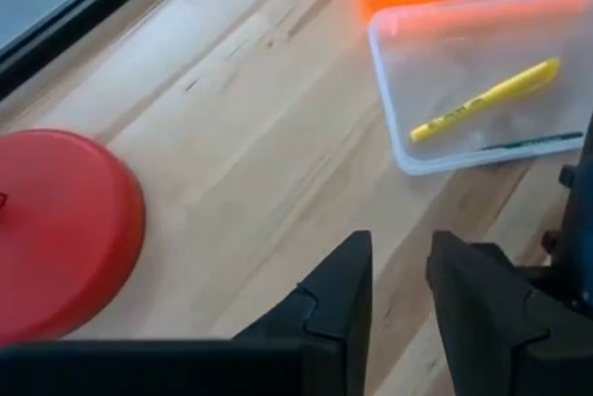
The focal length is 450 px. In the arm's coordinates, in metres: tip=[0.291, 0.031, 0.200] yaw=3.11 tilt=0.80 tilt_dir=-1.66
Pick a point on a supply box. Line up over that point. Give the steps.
Supply box: pixel (499, 84)
Where the gripper would land: (364, 341)
Offset right in the picture ~ 0.107 m
Offset up in the picture ~ 0.192 m
Picture right, in the arm's axes = (cos(yaw), sin(yaw)) = (cos(3.11), sin(3.11)) = (-1.000, 0.032)
Picture up, in the arm's axes = (-sin(yaw), cos(yaw)) = (-0.032, -1.000)
Move = offset right * picture right + offset up * picture up = 0.107 * (-1.000, 0.032) + 0.192 * (-0.032, -1.000) = (-0.113, -0.189) m
New position = tip + move = (0.291, 0.031) + (-0.113, -0.189) = (0.178, -0.158) m
Length of the move = sqrt((-0.113)**2 + (-0.189)**2) = 0.220 m
Lined up already (within 0.02 m)? 0.220 >= 0.02, so no
